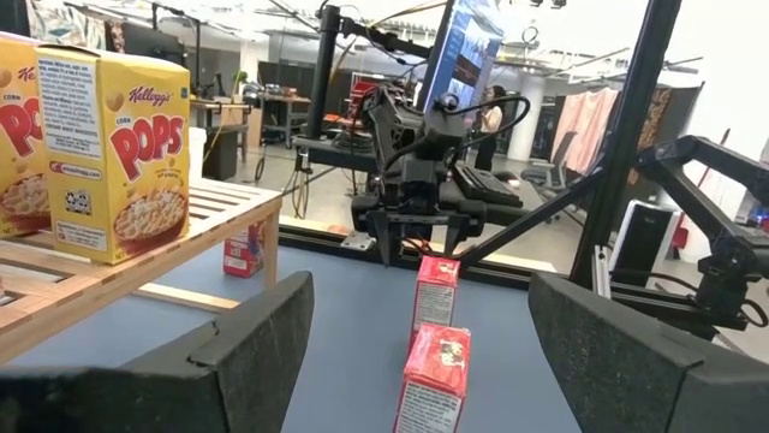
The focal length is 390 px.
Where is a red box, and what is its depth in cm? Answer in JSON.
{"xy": [434, 391], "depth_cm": 25.2}
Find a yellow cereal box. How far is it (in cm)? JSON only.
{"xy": [113, 95], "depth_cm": 21.6}
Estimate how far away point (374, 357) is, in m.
0.468
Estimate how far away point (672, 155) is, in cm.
70.4
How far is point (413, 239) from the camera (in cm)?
74.8
